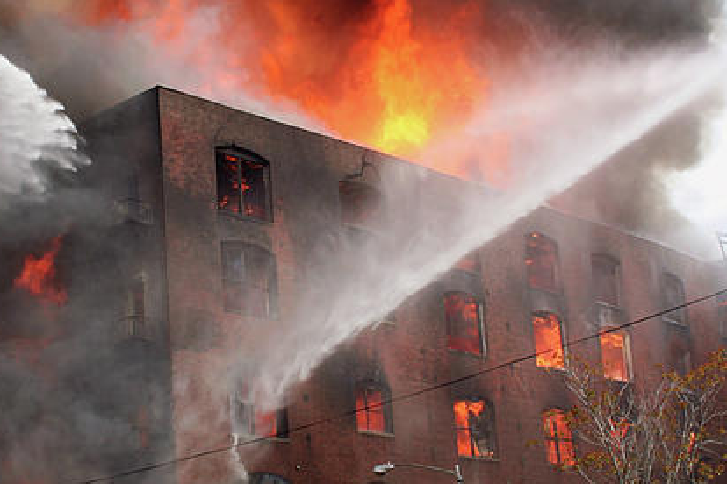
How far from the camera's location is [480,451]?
45.4m

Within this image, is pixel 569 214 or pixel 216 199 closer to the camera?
pixel 216 199

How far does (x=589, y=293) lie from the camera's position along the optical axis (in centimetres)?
5221

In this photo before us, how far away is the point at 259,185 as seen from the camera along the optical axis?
4072cm

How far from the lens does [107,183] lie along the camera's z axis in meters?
38.3

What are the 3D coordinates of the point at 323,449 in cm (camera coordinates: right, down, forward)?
(-118, 605, 3898)

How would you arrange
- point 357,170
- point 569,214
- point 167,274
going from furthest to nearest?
point 569,214 > point 357,170 > point 167,274

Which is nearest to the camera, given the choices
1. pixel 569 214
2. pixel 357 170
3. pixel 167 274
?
pixel 167 274

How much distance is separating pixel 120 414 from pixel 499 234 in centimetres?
1770

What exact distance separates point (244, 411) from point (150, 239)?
549cm

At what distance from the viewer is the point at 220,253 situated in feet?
126

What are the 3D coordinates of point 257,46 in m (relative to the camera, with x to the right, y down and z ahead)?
(-4.01, -7.40, 49.60)

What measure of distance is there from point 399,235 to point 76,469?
14206mm

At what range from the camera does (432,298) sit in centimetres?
4499

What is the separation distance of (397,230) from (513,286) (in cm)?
587

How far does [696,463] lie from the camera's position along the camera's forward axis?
3869 cm

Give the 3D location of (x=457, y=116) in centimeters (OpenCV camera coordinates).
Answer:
(361, -487, 5166)

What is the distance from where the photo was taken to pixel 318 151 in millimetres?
42696

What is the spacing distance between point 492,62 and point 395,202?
386 inches

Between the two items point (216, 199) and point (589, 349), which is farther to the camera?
point (589, 349)

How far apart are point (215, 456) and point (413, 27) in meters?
22.2

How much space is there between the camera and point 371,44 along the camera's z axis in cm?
5150

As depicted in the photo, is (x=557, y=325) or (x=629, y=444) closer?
(x=629, y=444)
